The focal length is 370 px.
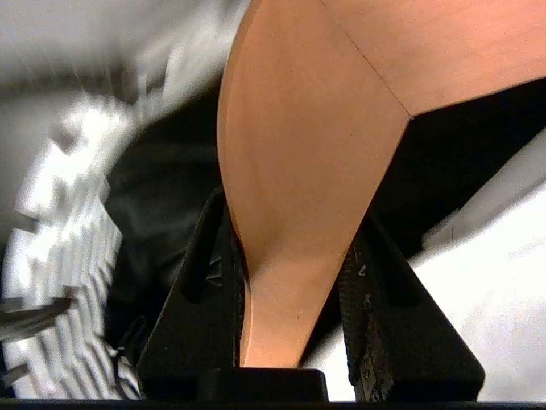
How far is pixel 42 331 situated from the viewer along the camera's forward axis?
0.165 meters

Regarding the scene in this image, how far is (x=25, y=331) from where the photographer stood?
155 mm

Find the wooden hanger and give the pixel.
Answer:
(300, 171)

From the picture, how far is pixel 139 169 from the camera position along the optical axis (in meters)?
0.150

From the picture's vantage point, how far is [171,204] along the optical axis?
16.3cm

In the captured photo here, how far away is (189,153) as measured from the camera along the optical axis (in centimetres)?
14.8

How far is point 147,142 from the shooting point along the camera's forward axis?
0.476 feet

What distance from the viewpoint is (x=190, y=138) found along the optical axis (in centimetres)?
14.7

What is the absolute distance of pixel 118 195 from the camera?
0.157 metres
